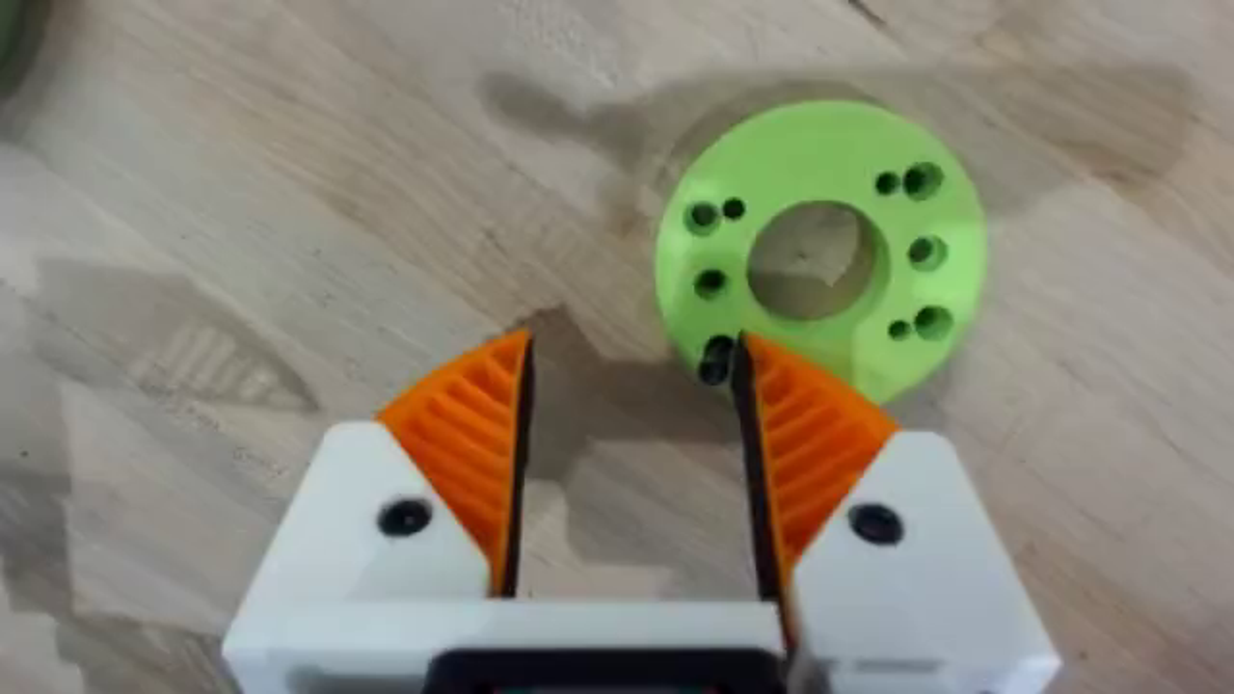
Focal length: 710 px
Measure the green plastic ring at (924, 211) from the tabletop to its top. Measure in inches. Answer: Its top is 0.9 inches up.
